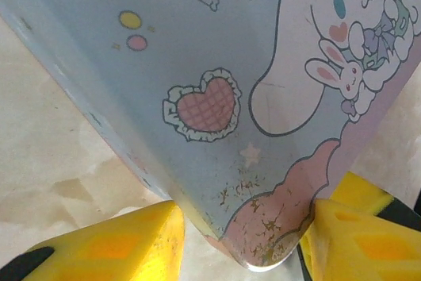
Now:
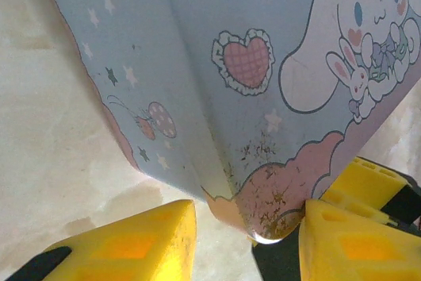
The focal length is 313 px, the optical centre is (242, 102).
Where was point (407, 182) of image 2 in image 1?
moved
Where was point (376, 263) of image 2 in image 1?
on the gripper
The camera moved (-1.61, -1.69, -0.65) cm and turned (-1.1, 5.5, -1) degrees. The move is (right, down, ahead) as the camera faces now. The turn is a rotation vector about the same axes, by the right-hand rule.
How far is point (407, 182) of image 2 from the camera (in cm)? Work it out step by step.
Same point in image 1: it moved, so can't triangulate
Depth by eye ≈ 18.2 cm
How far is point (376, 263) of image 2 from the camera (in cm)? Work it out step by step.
Same point in image 1: it moves with the camera, so can't triangulate
Depth by eye ≈ 5.9 cm
